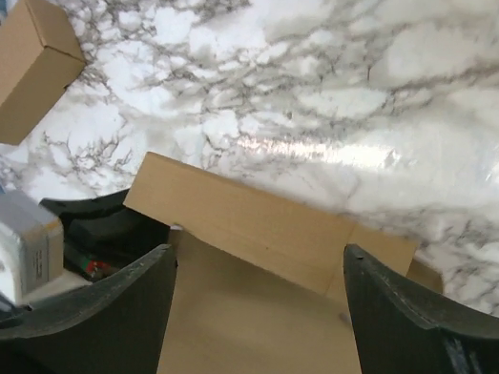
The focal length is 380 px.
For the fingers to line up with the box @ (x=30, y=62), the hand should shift 27.6 cm left.
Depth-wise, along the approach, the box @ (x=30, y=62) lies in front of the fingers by 32.5 cm.
